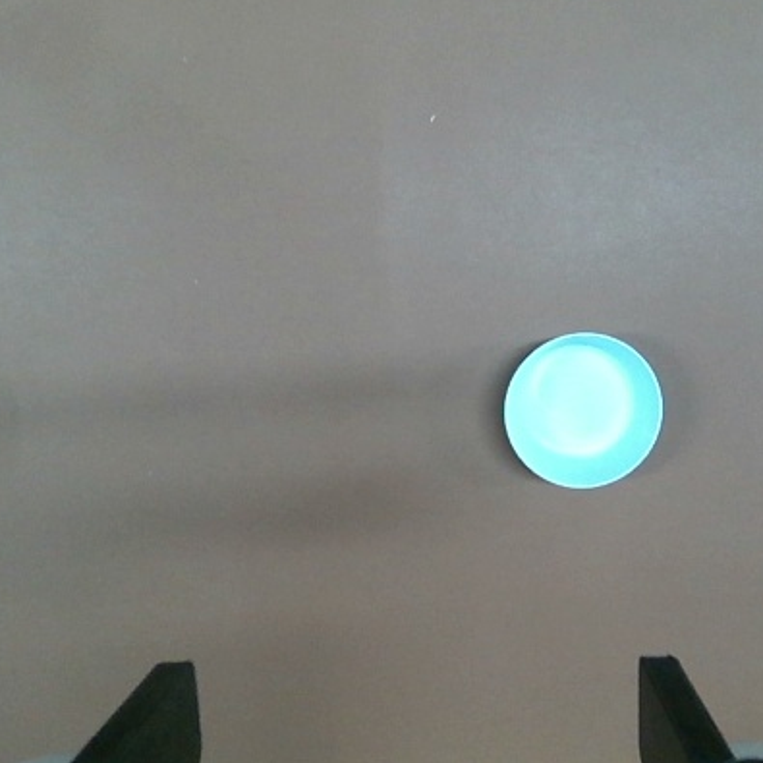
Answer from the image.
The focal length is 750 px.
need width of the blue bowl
12.5 cm
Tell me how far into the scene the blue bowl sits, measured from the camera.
60.6 cm
